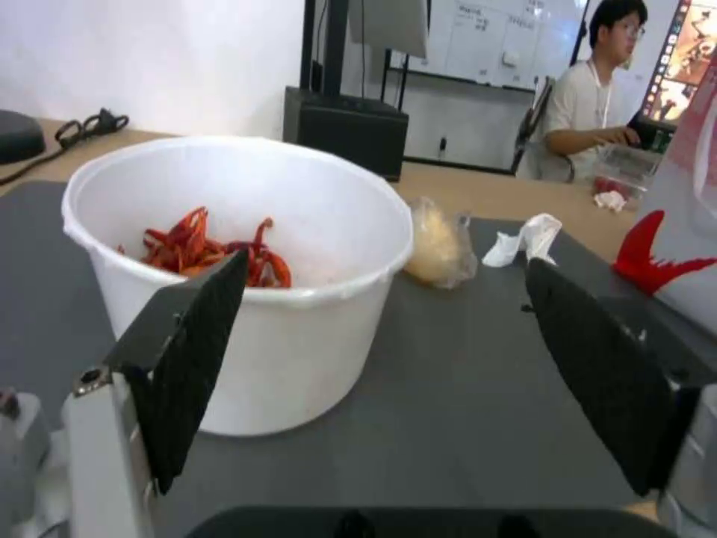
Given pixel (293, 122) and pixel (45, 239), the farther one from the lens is pixel (293, 122).
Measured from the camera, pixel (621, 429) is 8.6 centimeters away.
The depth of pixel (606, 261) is 55.5 centimeters.
